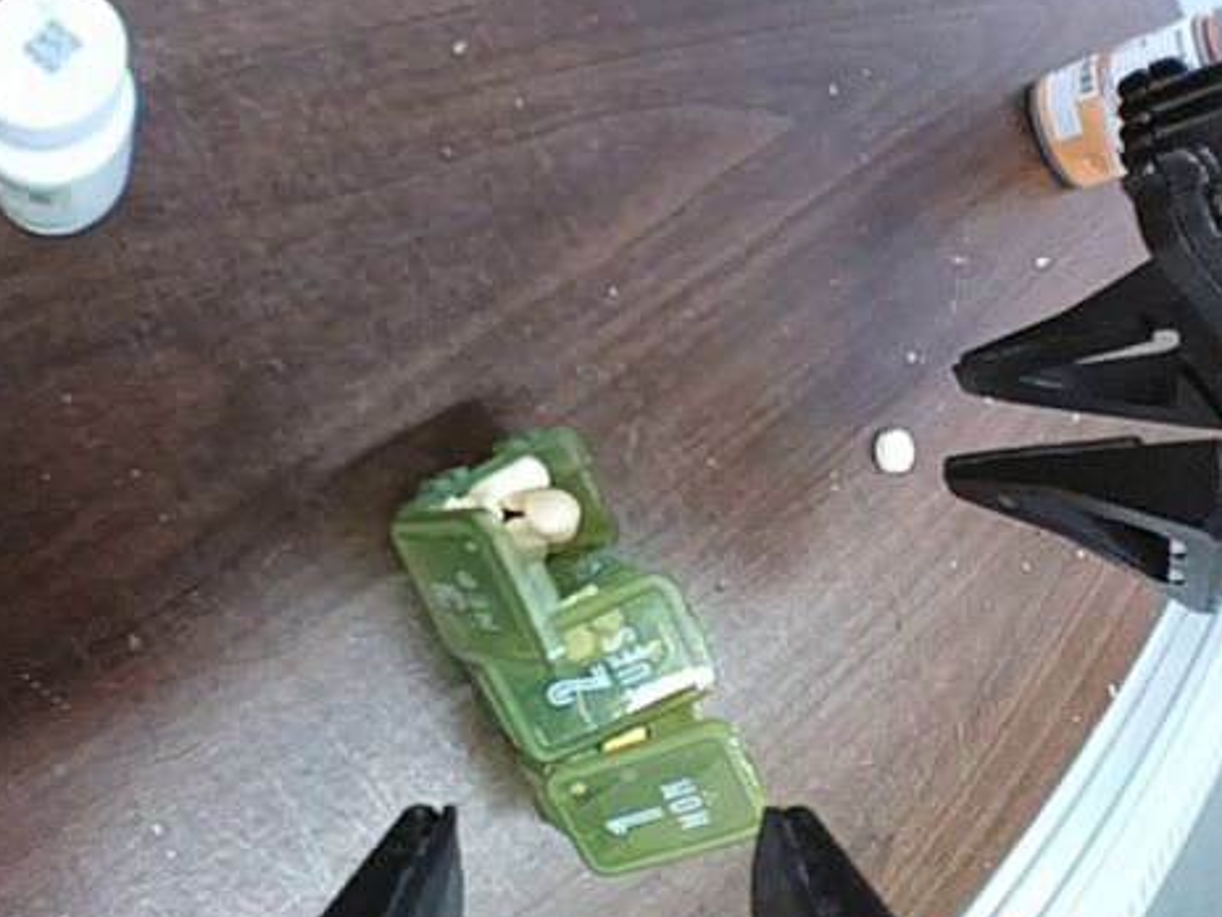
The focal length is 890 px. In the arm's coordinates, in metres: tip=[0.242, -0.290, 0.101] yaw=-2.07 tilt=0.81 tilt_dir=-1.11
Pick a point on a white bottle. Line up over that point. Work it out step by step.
White bottle: at (53, 88)
Spot straight below the gripper: (378, 722)
Offset right in the picture ~ -0.073 m
Offset up in the picture ~ 0.099 m
Picture right, in the arm's axes = (cos(yaw), sin(yaw)) = (cos(-2.07), sin(-2.07)) = (-0.479, -0.878)
Picture up, in the arm's axes = (-sin(yaw), cos(yaw)) = (0.878, -0.479)
Move = offset right * picture right + offset up * picture up = -0.073 * (-0.479, -0.878) + 0.099 * (0.878, -0.479) = (0.122, 0.017) m
Goal = tip + move = (0.242, -0.290) + (0.122, 0.017) = (0.364, -0.273) m
Length of the move = sqrt(0.122**2 + 0.017**2) = 0.123 m
Lined up already (within 0.02 m)? 0.123 >= 0.02, so no
